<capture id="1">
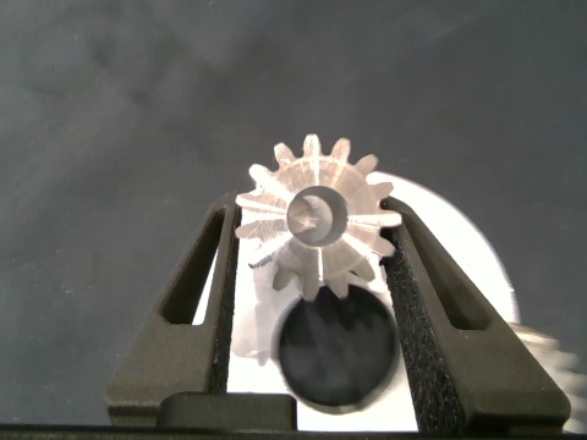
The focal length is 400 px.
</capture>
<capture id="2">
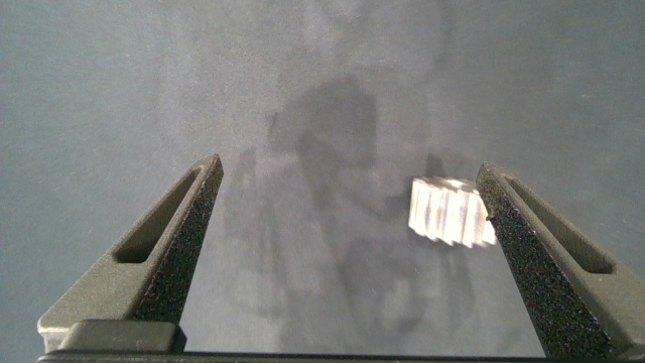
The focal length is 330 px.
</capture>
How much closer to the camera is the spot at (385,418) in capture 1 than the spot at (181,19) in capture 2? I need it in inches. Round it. 1 in
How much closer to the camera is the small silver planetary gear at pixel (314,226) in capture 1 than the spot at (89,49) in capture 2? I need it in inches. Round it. 3 in
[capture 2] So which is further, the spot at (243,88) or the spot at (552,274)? The spot at (243,88)
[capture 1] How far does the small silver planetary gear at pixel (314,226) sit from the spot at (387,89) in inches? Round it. 3 in
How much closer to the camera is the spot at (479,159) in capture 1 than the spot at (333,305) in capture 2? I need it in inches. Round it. 2 in
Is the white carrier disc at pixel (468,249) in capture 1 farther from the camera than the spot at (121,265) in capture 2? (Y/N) Y
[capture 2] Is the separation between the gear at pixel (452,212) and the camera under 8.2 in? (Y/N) Y
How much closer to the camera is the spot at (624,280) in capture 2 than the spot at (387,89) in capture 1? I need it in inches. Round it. 3 in
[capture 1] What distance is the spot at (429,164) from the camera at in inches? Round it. 6 in
